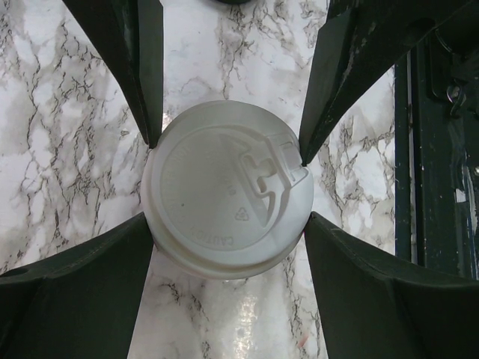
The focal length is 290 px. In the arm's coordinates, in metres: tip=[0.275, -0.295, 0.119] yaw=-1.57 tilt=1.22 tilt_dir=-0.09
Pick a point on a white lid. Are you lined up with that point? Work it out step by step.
White lid: pixel (227, 186)
Going straight down, the gripper lands at: (228, 219)
Error right in the picture ≈ -0.005 m
Error up in the picture ≈ 0.011 m
Picture right, in the arm's axes = (cos(yaw), sin(yaw)) = (cos(-1.57), sin(-1.57)) = (0.001, -1.000)
Picture up, in the arm's axes = (-sin(yaw), cos(yaw)) = (1.000, 0.001)
Move = error right × picture right + error up × picture up = -0.005 × (0.001, -1.000) + 0.011 × (1.000, 0.001) = (0.011, 0.005) m
Target = tip + move = (0.275, -0.295) + (0.011, 0.005) = (0.286, -0.290) m
Length of the move = √(0.011² + 0.005²) = 0.012 m
Lined up (within 0.02 m)? 0.012 < 0.02, so yes
